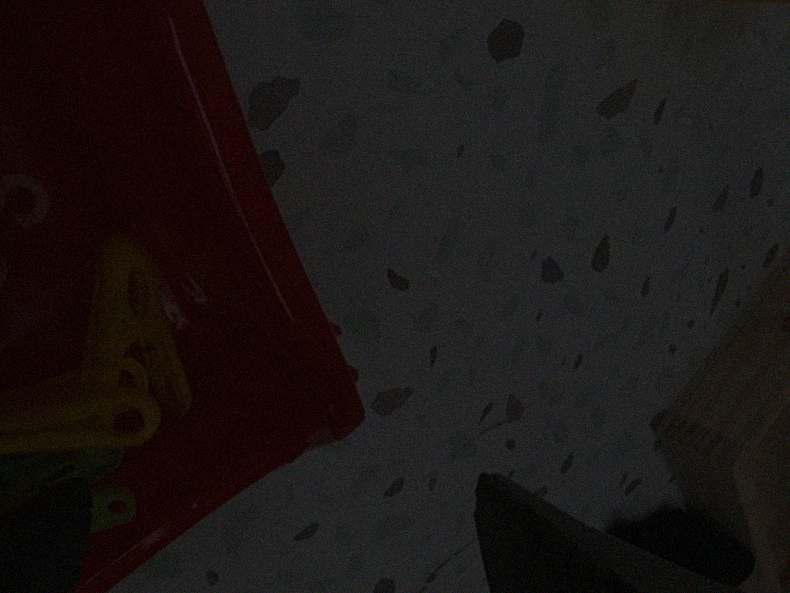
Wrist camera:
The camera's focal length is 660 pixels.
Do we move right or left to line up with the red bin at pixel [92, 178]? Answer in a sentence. From the hand's current position, the red bin at pixel [92, 178] is to the left.
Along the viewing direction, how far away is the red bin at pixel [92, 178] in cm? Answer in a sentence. The red bin at pixel [92, 178] lies at roughly 17.3 centimeters from the camera.
